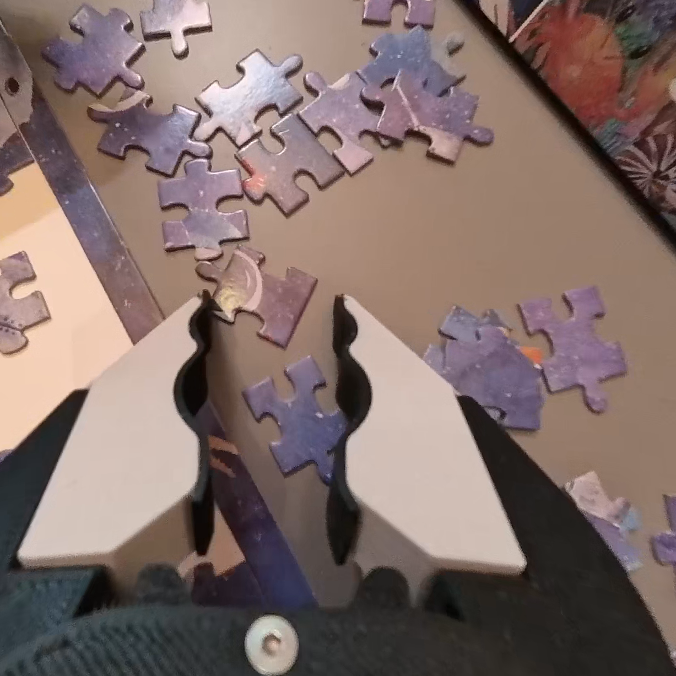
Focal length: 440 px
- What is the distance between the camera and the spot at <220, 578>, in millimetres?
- 140 mm
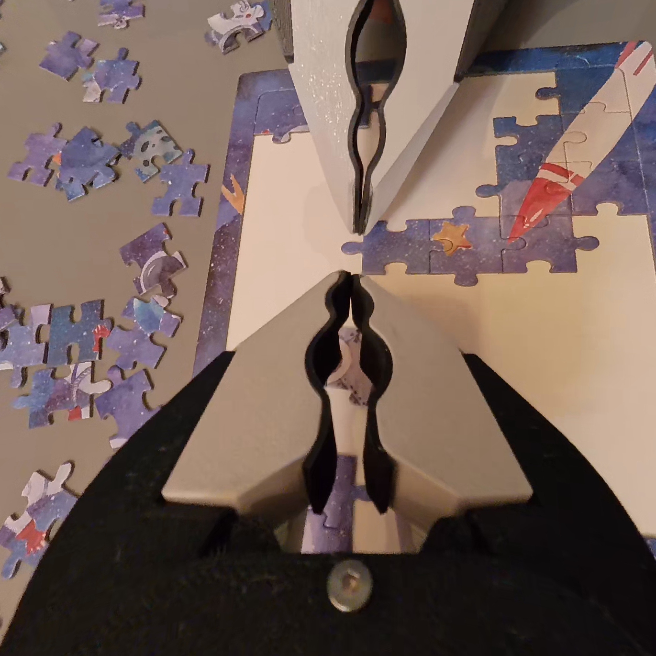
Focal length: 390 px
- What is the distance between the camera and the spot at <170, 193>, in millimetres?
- 214 mm
